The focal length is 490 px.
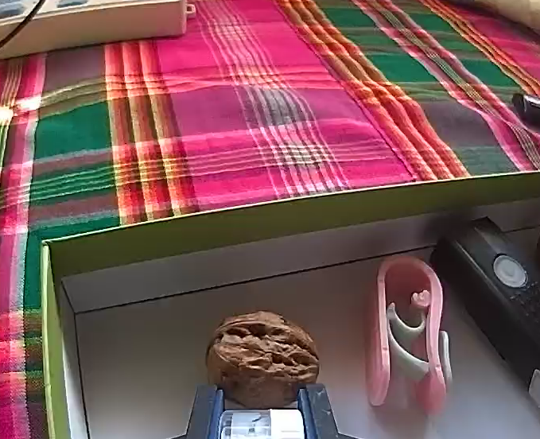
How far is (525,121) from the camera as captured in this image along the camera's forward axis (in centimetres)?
26.9

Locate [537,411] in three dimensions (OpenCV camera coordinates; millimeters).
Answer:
(90, 61, 137)

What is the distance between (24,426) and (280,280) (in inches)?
3.69

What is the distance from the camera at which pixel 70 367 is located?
120mm

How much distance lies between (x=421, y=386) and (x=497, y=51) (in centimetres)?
31.1

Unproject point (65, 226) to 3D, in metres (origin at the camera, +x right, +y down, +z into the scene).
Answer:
(-0.076, 0.001, 0.171)

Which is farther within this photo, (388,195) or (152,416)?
(388,195)

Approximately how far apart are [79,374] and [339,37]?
0.872 feet

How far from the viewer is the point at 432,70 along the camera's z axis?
29.4 cm

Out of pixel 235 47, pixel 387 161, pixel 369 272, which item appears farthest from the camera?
pixel 235 47

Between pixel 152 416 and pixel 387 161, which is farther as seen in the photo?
pixel 387 161

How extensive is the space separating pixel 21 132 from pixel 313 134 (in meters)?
0.138

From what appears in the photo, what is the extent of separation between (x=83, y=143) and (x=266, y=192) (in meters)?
0.086

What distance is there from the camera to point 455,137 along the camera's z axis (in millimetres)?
240

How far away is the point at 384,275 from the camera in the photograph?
14.6cm

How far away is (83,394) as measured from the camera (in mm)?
127

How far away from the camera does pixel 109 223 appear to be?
174mm

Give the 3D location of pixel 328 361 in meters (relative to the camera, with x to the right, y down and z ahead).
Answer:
(0.018, 0.043, 0.144)

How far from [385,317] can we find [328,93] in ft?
0.494

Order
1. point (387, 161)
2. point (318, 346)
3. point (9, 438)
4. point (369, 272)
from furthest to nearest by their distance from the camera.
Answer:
point (387, 161), point (369, 272), point (318, 346), point (9, 438)

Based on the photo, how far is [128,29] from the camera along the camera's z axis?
0.898 ft

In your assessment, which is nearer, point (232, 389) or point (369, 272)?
point (232, 389)

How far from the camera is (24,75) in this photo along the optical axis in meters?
0.249
